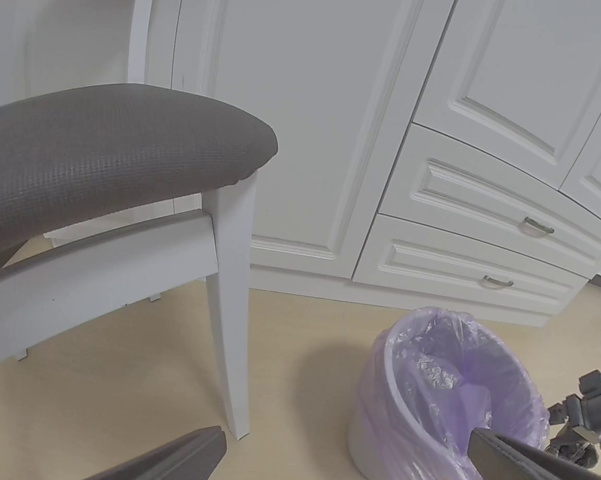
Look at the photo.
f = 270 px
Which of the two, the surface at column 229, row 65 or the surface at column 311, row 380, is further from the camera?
The surface at column 311, row 380.
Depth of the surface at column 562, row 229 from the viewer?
49.6 cm.
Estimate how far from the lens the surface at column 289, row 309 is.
61.8 cm.
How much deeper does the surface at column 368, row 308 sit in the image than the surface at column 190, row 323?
11.9 cm.
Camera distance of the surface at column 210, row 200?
15.6 cm.
